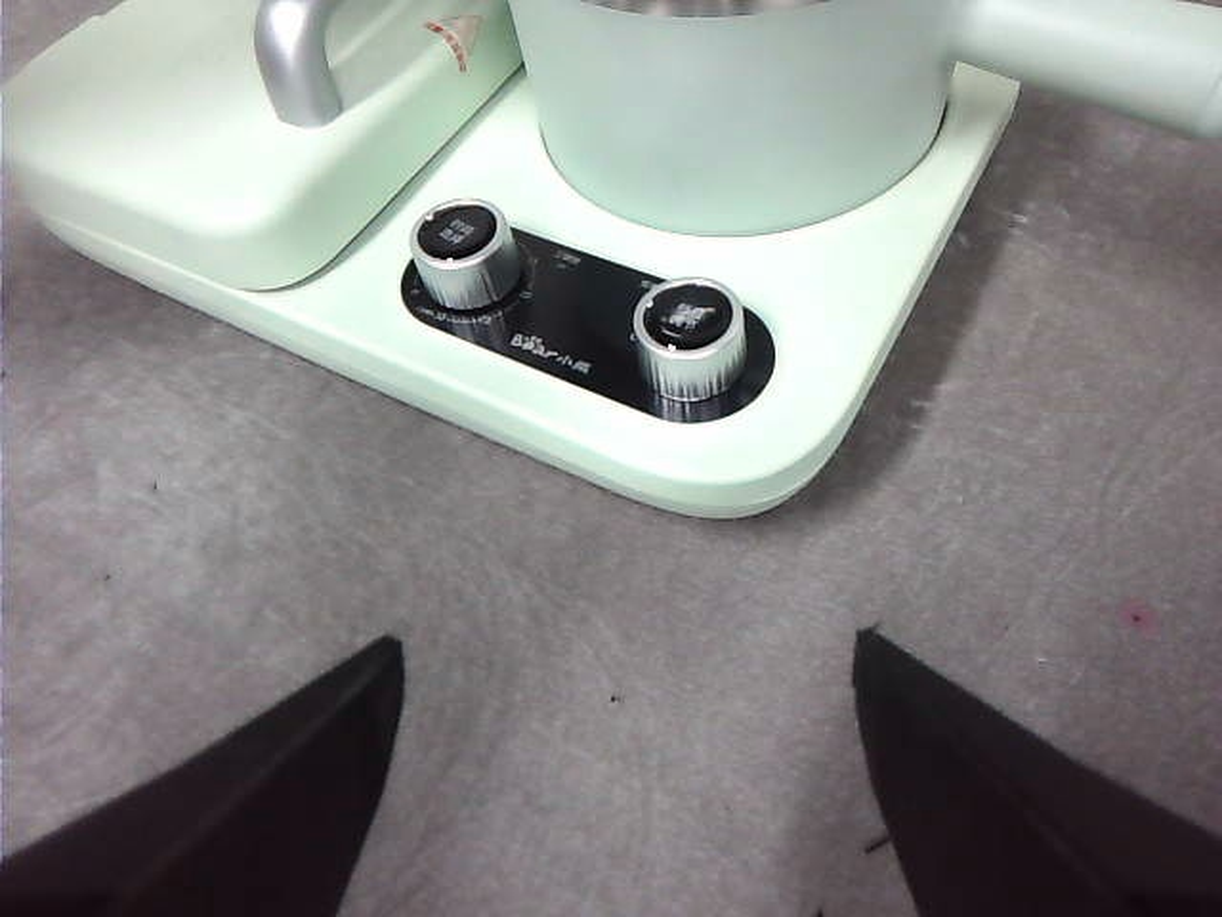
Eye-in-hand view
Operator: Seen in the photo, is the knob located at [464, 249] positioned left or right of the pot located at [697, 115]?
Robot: left
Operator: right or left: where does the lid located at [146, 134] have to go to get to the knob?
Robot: right
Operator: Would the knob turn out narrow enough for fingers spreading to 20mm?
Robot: no
